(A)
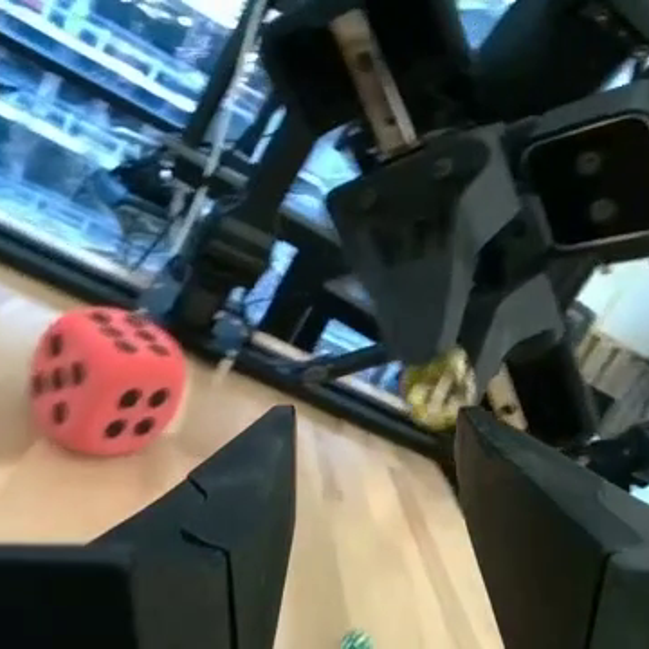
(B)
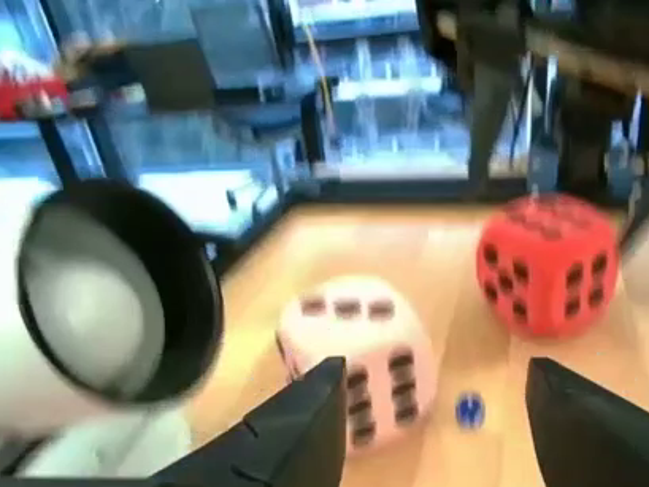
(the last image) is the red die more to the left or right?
Right
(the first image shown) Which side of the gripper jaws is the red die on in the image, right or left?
Left
